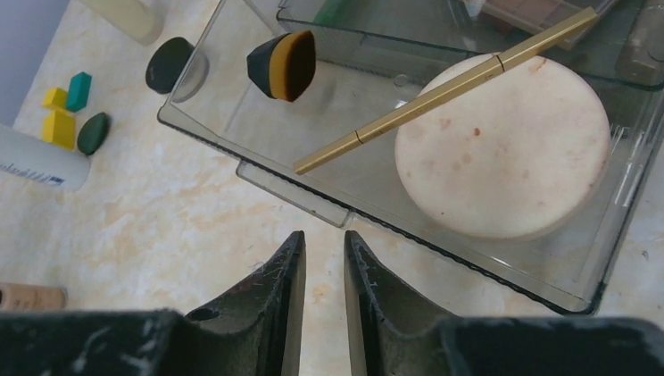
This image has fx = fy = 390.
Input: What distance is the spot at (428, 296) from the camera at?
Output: Roughly 22.8 cm from the viewpoint.
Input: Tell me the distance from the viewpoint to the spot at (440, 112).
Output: Maybe 16.8 cm.
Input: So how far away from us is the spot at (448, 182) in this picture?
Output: It's 16.2 cm away.
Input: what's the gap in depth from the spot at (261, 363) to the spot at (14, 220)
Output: Roughly 42.7 cm farther from the camera.
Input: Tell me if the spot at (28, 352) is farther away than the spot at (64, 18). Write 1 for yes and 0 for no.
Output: 0
